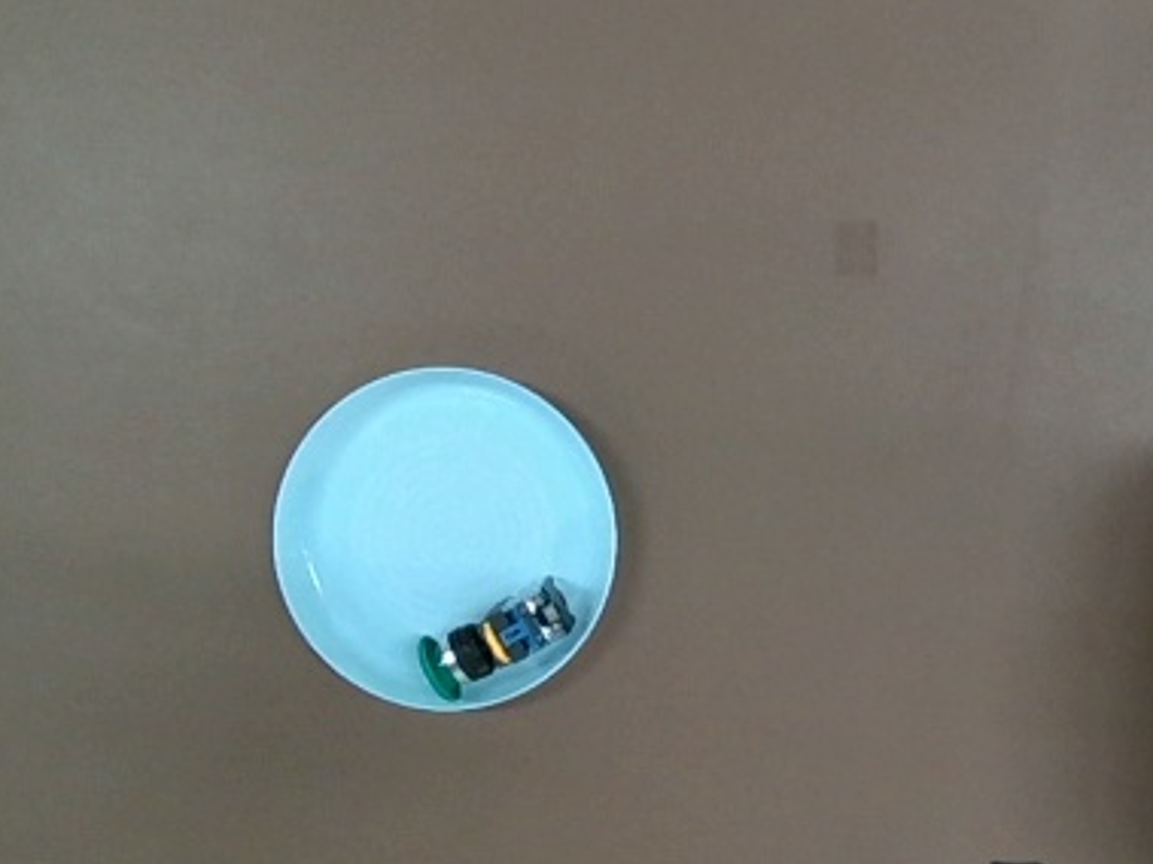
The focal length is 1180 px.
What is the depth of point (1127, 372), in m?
0.640
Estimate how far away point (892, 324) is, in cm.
64.1
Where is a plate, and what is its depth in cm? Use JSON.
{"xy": [445, 491], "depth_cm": 64.4}
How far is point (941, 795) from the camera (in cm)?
64.9
